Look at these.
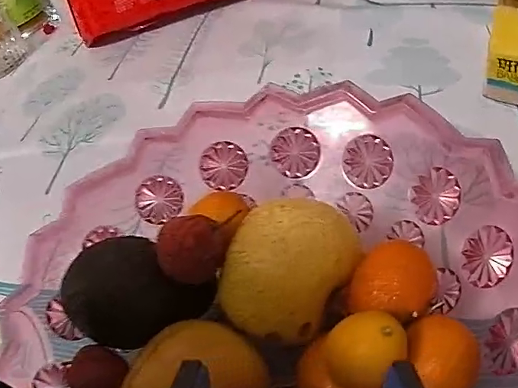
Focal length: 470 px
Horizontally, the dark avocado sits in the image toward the left.
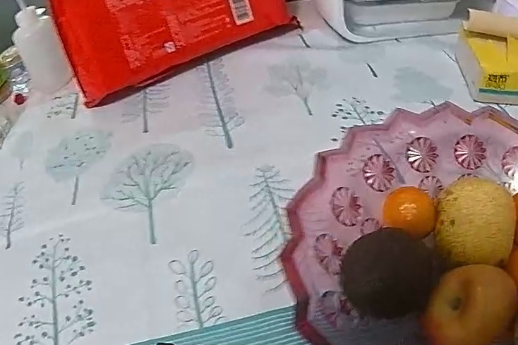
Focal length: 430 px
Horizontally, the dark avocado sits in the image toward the right.
